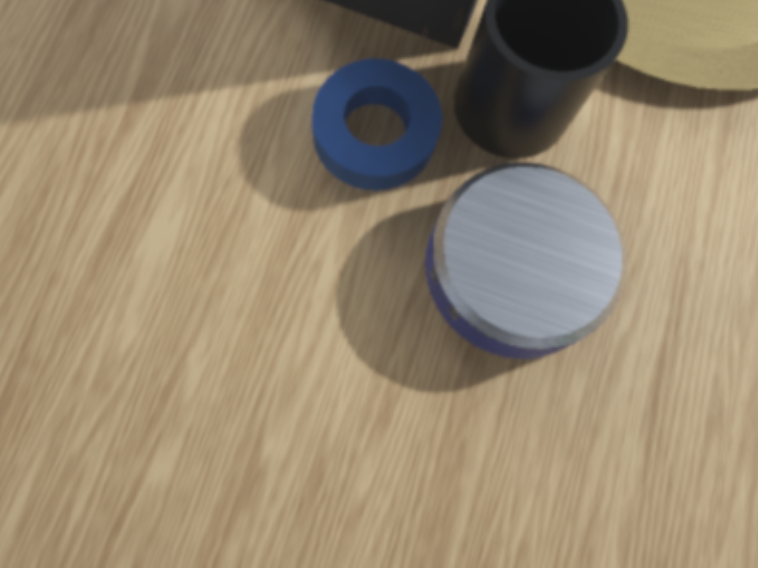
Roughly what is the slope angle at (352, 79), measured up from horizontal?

Roughly 1°

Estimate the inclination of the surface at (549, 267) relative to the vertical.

Roughly 90°

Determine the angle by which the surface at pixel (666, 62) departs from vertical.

Roughly 70°

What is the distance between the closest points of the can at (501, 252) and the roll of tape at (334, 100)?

Roughly 2.3 centimetres

